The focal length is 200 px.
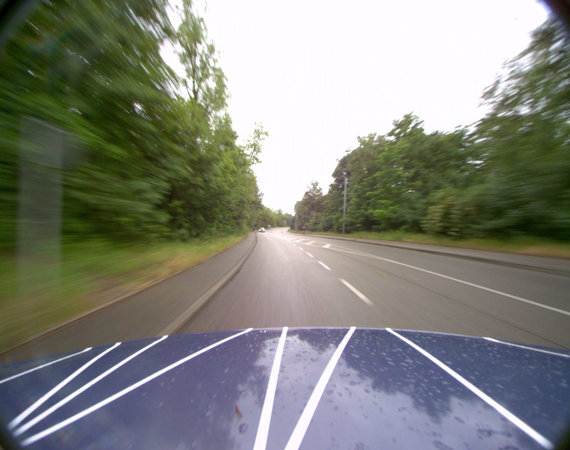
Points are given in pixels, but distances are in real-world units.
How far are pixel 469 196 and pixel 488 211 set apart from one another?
1168mm

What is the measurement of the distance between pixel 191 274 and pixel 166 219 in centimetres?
303

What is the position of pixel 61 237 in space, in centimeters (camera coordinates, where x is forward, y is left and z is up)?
(596, 670, -30)

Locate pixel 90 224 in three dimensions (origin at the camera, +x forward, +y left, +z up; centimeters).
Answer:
(706, 689, 9)

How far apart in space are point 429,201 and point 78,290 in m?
21.4

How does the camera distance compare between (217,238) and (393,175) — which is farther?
(393,175)

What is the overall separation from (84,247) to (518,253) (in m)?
16.5

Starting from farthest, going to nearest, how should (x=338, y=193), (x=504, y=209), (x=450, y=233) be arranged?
(x=338, y=193)
(x=450, y=233)
(x=504, y=209)

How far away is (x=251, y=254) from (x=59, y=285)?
28.4 ft

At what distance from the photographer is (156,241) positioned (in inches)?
330

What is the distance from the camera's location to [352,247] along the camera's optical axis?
14059 mm

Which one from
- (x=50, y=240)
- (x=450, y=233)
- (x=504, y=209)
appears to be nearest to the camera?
(x=50, y=240)

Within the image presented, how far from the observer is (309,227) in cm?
4853

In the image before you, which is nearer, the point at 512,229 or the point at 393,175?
the point at 512,229

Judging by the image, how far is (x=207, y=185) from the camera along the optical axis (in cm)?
937

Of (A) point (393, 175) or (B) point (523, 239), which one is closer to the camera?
(B) point (523, 239)

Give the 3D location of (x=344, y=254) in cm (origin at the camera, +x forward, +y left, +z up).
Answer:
(1077, -316, -149)

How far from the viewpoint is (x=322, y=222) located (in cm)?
4278

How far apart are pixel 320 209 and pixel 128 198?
52.5 metres

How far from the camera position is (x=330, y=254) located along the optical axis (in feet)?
36.9

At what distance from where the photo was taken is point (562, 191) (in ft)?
28.7

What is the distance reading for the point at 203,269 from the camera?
23.0 feet

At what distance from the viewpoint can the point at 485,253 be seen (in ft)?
32.2
